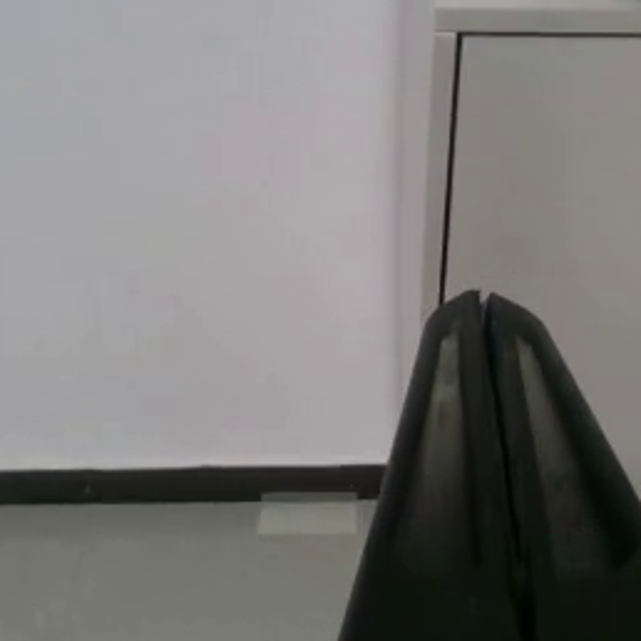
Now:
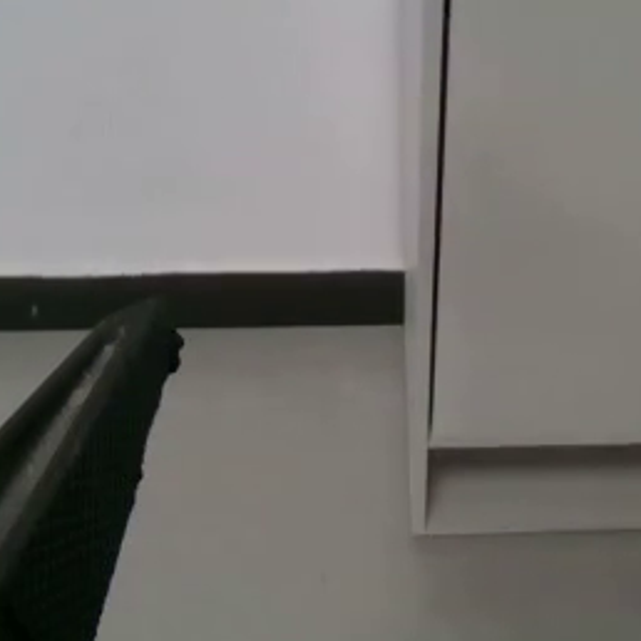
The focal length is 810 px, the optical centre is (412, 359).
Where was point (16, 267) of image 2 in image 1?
[76, 462]
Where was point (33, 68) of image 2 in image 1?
[102, 340]
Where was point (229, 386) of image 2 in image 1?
[253, 559]
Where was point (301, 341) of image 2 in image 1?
[311, 514]
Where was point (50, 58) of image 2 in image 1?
[117, 334]
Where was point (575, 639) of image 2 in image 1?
out of view
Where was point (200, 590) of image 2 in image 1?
out of view
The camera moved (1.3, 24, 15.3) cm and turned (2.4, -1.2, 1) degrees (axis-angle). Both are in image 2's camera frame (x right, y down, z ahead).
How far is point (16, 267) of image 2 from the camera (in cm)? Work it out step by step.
In image 1: (76, 462)
Lens distortion: small
With the camera's turn undone = (76, 462) rotated by (-2.4, 1.2, -1) degrees = (96, 501)
Shift in y = 501 - 267 = 234 px
Pixels from centre = 501 - 359 = 142 px
Depth = (focal length × move down - pixels from centre × move ahead) / shift = (810 × 24 - 142 × 15.3) / 234 = (19440 - 2172.6) / 234 = 17267.4 / 234 = 73.8 cm
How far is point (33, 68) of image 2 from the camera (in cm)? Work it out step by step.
In image 1: (102, 340)
Lens distortion: small
With the camera's turn undone = (102, 340) rotated by (-2.4, 1.2, -1) degrees = (121, 379)
Shift in y = 379 - 68 = 311 px
Pixels from centre = 379 - 359 = 20 px
Depth = (focal length × move down - pixels from centre × move ahead) / shift = (810 × 24 - 20 × 15.3) / 311 = (19440 - 306) / 311 = 19134 / 311 = 61.5 cm
